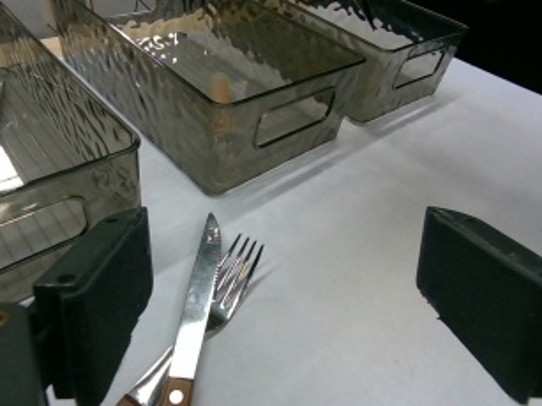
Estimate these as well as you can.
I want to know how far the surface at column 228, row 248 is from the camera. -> About 0.25 metres.
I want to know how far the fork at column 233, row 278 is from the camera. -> About 0.23 metres.
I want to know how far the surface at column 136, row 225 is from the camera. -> About 0.09 metres.
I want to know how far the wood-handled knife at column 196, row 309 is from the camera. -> About 0.21 metres.
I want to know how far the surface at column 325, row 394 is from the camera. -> About 0.19 metres.
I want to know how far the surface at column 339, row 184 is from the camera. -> About 0.31 metres.
